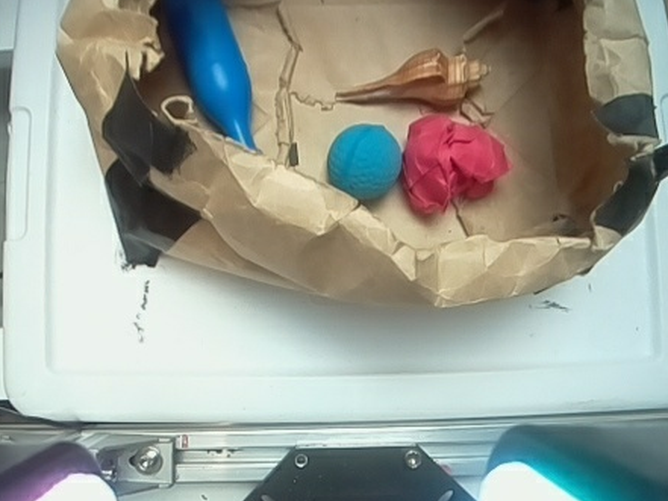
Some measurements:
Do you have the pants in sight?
No.

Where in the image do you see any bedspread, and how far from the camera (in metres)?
Not in view.

Based on this photo, what's the distance between the ball seen at (365, 161) and the point at (488, 224) in metres? Just the number.
0.083

Let me check the distance from the point at (18, 164) to the point at (47, 79). [metres] Just the number.
0.054

For the log: distance between the point at (129, 55) and the point at (444, 189) in metres? Just the number.
0.164

